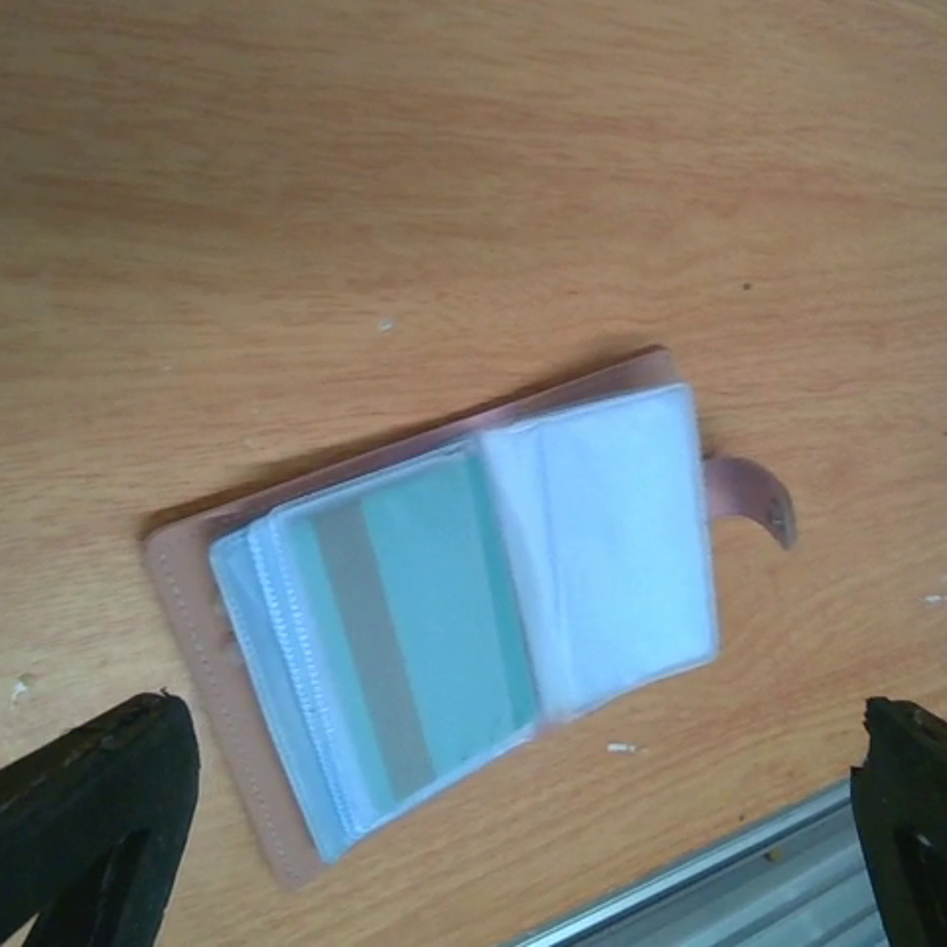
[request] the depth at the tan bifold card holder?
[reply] It's 0.203 m away.
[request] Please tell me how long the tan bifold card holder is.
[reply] 0.170 m or so.
